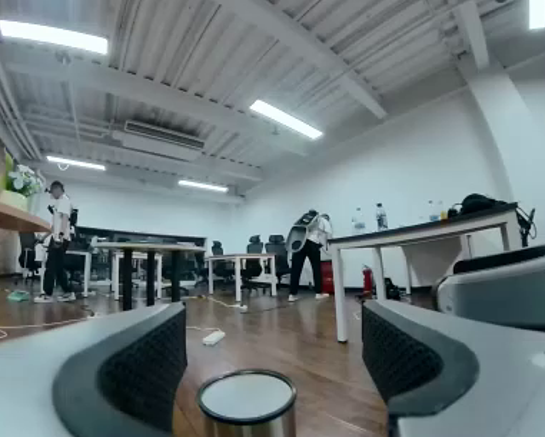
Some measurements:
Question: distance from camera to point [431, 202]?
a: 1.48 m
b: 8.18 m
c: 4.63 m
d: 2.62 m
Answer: a: 1.48 m

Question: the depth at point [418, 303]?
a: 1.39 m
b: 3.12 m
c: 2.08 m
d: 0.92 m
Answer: c: 2.08 m

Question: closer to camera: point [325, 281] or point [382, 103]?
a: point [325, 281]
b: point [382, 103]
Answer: b: point [382, 103]

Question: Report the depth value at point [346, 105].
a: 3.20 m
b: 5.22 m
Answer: a: 3.20 m

